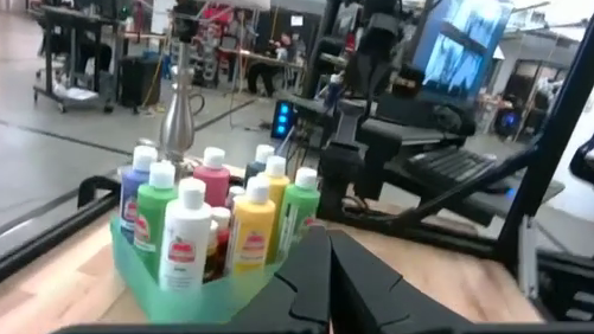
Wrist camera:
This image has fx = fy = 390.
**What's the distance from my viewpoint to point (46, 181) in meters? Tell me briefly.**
The camera is 2.01 m from point (46, 181).

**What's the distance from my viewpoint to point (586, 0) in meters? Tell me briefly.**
The camera is 3.45 m from point (586, 0).

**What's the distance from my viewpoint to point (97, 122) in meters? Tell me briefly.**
The camera is 2.83 m from point (97, 122).

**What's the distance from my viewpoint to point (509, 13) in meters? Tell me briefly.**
The camera is 1.31 m from point (509, 13).

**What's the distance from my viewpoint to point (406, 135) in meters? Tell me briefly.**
The camera is 0.93 m from point (406, 135).

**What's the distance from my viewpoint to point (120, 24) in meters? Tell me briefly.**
The camera is 2.93 m from point (120, 24).

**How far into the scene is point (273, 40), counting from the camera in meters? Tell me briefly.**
Roughly 3.97 m.

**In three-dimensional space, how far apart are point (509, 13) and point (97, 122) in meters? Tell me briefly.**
2.67 m

